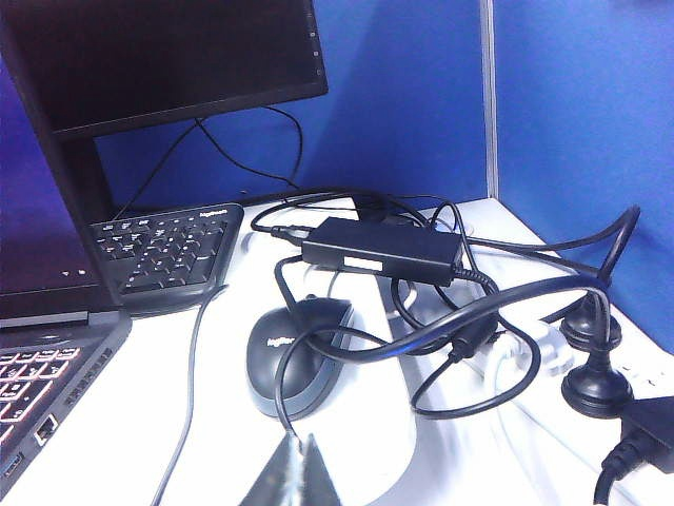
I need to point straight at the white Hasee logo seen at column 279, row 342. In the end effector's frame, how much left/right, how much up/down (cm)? Shift 3.1 cm left and 10.6 cm down.
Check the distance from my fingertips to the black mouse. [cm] Estimated at 16.9 cm.
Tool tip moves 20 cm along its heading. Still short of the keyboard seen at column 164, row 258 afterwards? Yes
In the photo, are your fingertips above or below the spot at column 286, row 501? The fingertips appear above the spot at column 286, row 501 in the photo.
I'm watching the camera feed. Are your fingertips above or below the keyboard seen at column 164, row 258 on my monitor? The fingertips appear below the keyboard seen at column 164, row 258 in the photo.
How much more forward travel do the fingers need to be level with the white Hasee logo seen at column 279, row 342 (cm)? About 14.4 cm.
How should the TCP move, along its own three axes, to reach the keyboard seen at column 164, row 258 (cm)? Shift 16.1 cm left, 15.4 cm down and 30.6 cm forward.
